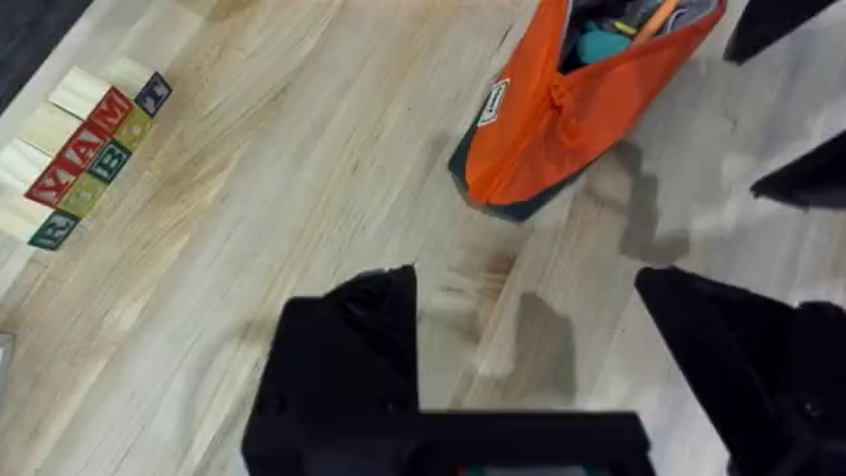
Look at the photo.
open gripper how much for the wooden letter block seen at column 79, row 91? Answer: about 2.9 centimetres
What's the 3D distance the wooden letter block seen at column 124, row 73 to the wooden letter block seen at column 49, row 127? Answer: about 7.0 centimetres
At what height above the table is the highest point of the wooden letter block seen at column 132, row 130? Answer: about 2.5 centimetres
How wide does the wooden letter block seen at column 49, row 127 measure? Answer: about 2.8 centimetres
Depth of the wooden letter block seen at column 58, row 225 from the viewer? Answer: about 34.2 centimetres
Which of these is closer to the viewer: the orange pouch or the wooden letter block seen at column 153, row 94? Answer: the orange pouch
